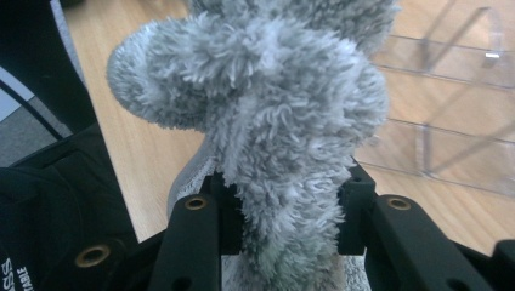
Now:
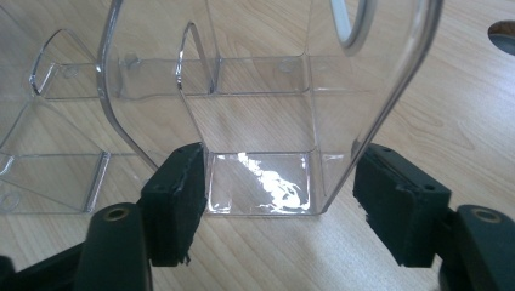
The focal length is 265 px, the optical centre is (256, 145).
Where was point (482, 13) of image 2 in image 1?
out of view
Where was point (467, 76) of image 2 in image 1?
out of view
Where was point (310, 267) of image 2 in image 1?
out of view
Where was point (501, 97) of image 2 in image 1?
out of view
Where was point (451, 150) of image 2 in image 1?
out of view
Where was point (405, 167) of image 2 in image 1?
on the gripper
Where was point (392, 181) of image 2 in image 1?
on the gripper
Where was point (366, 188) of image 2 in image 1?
on the gripper
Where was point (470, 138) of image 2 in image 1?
out of view
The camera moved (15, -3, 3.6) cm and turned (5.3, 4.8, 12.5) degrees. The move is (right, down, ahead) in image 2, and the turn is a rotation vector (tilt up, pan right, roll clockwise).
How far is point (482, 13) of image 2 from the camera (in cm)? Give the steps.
In image 1: out of view, so can't triangulate
Depth by eye: about 25.4 cm
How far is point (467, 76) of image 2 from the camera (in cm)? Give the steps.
In image 1: out of view, so can't triangulate
Depth by eye: about 21.9 cm
